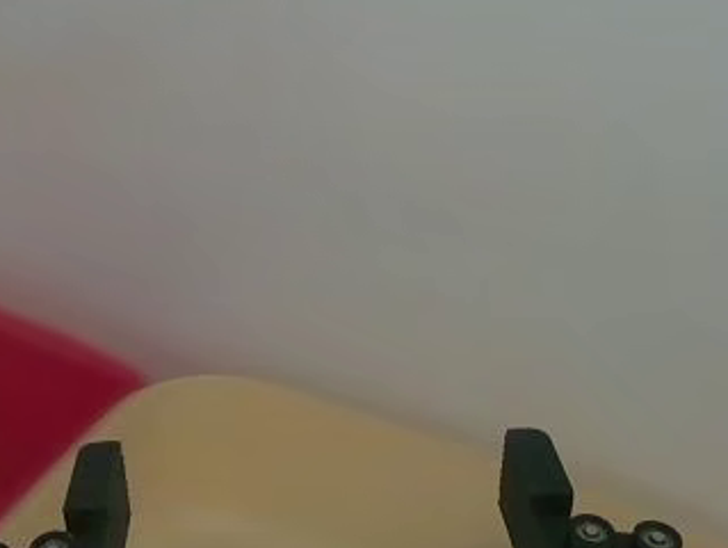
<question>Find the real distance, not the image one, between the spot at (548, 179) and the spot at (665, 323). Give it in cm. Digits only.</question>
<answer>7.5</answer>
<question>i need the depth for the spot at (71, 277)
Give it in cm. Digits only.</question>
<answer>44.4</answer>
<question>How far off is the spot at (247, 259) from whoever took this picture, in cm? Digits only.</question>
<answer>41.3</answer>
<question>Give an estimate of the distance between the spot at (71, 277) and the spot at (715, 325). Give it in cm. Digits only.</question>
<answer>29.5</answer>
